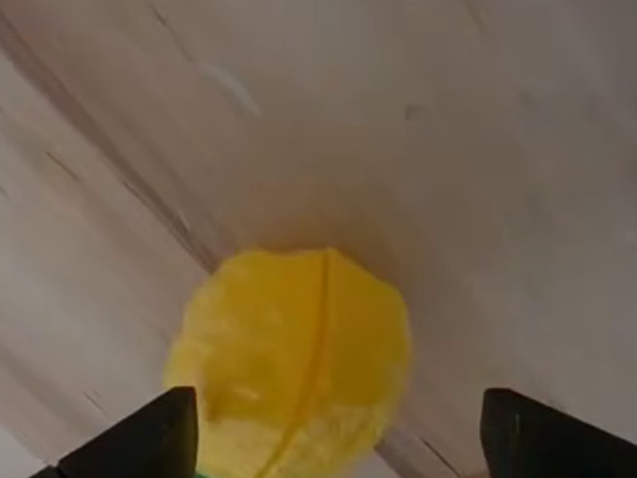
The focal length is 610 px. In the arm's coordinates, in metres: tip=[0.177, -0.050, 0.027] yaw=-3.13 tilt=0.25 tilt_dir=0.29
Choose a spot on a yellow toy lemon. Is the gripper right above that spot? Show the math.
Yellow toy lemon: at (293, 375)
Where the gripper would land: (343, 421)
Error right in the picture ≈ -0.009 m
Error up in the picture ≈ 0.009 m
Picture right, in the arm's axes = (cos(yaw), sin(yaw)) = (cos(-3.13), sin(-3.13)) = (-1.000, -0.012)
Picture up, in the arm's axes = (-sin(yaw), cos(yaw)) = (0.012, -1.000)
Move = error right × picture right + error up × picture up = -0.009 × (-1.000, -0.012) + 0.009 × (0.012, -1.000) = (0.009, -0.009) m
New position = tip + move = (0.177, -0.050) + (0.009, -0.009) = (0.186, -0.059) m
Length of the move = √(0.009² + (-0.009)²) = 0.013 m
Lined up (within 0.02 m)? 0.013 < 0.02, so yes
